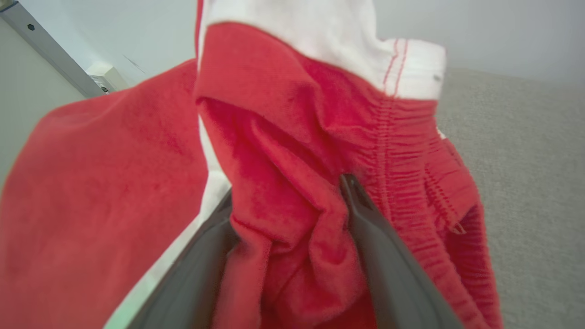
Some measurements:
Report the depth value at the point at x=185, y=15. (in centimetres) About 40.4 cm
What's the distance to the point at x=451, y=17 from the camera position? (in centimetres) About 29.5 cm
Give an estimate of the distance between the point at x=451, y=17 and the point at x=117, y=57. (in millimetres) About 692 mm
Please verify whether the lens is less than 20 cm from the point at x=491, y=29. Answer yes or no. No
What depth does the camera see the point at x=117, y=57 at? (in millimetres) About 524 mm
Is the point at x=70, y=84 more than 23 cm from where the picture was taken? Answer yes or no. Yes
